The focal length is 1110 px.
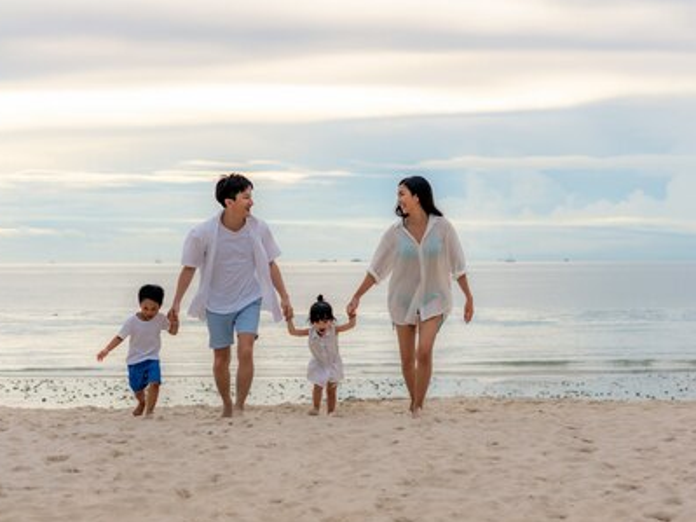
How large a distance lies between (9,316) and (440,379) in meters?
34.0

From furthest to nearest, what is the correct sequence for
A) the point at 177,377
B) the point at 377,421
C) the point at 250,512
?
the point at 177,377, the point at 377,421, the point at 250,512

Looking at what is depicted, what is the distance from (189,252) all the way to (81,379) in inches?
456

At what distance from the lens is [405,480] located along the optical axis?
9.04 m

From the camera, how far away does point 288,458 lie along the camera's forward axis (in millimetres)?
9857

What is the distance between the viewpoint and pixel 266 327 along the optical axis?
3935cm

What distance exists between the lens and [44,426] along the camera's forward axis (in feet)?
37.8

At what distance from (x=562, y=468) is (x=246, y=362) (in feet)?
12.6

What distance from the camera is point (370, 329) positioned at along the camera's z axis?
39.8 meters

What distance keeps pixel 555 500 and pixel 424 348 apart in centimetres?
353

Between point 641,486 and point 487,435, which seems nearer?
point 641,486

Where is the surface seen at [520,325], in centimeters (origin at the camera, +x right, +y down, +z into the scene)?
(687, 257, 4447)

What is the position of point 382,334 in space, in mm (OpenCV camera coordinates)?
(1140, 2402, 36526)

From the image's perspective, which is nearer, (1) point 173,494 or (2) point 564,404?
(1) point 173,494

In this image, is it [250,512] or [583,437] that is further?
[583,437]

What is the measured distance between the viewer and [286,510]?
8.21 meters

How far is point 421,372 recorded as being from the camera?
39.8ft

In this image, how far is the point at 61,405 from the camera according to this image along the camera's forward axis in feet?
58.0

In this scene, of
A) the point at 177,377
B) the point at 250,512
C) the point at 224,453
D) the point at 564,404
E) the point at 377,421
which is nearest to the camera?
the point at 250,512

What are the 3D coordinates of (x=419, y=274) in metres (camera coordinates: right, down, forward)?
(0.76, 0.15, 11.92)

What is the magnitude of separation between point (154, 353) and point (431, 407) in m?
3.46

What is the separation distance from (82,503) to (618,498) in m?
4.05

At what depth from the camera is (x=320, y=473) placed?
9.29 m
